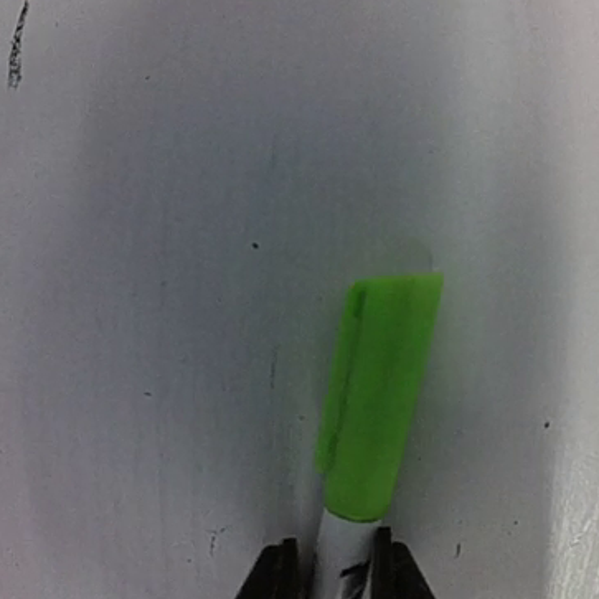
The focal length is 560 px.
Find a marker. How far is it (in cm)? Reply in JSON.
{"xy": [390, 312], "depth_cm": 9.1}
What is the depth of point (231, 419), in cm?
9.7
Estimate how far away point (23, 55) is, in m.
0.10
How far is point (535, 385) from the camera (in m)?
0.09
